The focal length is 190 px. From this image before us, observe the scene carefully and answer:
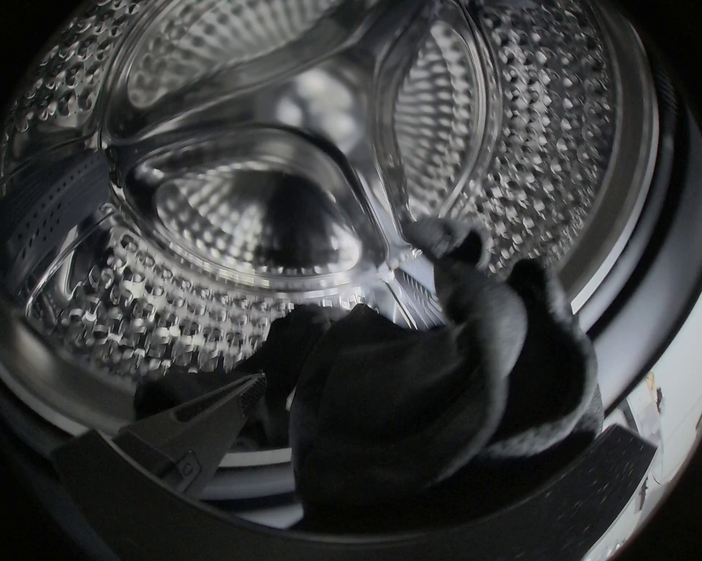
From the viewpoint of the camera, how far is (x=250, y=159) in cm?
15.4

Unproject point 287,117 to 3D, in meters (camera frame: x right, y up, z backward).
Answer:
(-0.057, 0.148, -0.134)

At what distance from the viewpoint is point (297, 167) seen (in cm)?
17.3

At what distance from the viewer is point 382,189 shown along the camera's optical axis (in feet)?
0.706

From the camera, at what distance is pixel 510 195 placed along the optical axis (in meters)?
0.207

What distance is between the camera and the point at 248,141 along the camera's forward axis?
0.461 feet

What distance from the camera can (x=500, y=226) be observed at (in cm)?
22.5

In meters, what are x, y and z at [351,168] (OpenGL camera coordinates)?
(0.001, 0.120, -0.186)

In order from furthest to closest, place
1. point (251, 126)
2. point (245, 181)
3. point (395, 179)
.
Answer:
point (395, 179), point (245, 181), point (251, 126)

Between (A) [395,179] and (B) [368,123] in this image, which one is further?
(A) [395,179]

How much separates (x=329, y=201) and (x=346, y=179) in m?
0.033

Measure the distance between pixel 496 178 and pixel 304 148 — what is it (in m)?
0.276

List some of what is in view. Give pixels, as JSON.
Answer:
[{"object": "drum", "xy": [241, 219]}, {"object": "black garment", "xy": [409, 393]}]

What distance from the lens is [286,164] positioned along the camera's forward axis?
16.8cm

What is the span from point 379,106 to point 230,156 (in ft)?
0.502

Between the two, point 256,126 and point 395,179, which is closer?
point 256,126

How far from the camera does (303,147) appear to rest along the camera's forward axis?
0.159m

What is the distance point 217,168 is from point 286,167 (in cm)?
7.3
